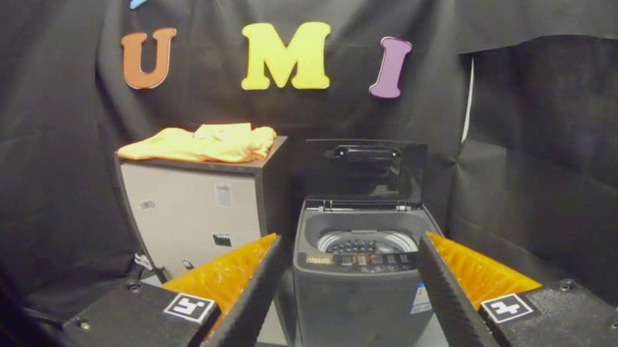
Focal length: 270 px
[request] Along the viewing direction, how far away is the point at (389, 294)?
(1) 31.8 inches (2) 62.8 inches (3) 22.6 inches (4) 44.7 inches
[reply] (3)
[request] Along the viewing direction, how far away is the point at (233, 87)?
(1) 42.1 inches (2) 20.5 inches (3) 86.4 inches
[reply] (1)
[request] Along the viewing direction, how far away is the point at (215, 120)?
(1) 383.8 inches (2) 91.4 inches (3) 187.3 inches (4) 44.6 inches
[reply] (4)
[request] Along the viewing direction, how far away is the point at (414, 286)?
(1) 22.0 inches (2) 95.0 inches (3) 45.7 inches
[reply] (1)
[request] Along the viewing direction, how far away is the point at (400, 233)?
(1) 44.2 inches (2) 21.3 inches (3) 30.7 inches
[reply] (3)
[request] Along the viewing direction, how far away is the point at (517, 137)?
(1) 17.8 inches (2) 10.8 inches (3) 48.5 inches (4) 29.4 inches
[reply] (4)
